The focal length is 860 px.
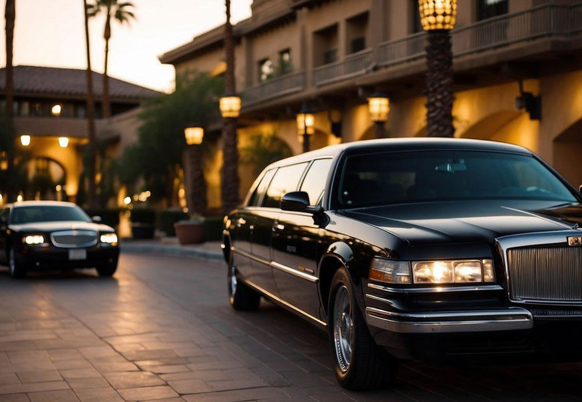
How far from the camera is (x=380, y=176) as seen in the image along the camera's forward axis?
7.26 meters

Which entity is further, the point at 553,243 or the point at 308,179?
the point at 308,179

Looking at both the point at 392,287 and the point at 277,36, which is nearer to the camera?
the point at 392,287

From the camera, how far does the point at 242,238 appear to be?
32.9 ft

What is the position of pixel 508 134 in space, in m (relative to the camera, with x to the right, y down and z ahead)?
(6.00, -1.85, 23.74)

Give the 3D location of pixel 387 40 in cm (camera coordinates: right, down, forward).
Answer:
(311, -519, 2788)

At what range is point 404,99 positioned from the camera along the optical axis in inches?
1058

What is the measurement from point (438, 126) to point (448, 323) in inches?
477

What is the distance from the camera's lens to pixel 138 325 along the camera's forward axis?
9661 mm

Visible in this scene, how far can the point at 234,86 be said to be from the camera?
28.6 meters

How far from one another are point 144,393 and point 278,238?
2.41 m

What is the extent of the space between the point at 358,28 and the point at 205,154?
528 inches

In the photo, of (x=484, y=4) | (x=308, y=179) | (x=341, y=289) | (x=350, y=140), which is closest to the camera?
(x=341, y=289)

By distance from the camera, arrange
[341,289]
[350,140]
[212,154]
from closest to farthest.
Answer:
[341,289] < [350,140] < [212,154]

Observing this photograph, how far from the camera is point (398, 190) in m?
7.04

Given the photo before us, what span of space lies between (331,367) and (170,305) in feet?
15.4

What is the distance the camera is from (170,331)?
30.2 feet

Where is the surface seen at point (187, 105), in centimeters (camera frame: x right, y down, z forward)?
(-468, -433, 3909)

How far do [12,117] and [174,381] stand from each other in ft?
127

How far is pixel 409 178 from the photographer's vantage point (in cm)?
727

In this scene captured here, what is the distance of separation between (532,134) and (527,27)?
10.2 feet

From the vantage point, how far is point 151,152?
4145cm

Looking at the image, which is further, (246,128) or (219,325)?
(246,128)
